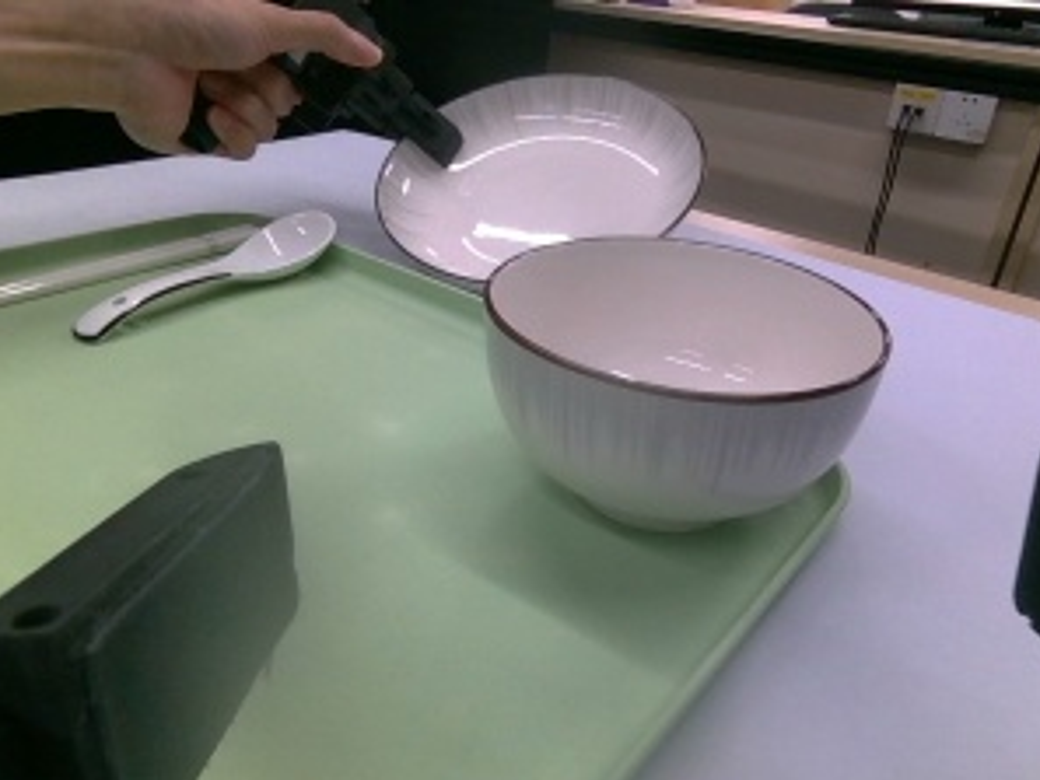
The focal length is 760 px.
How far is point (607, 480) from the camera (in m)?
0.202
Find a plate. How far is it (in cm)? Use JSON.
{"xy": [548, 166], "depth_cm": 46.1}
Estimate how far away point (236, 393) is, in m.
0.287
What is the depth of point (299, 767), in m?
0.162
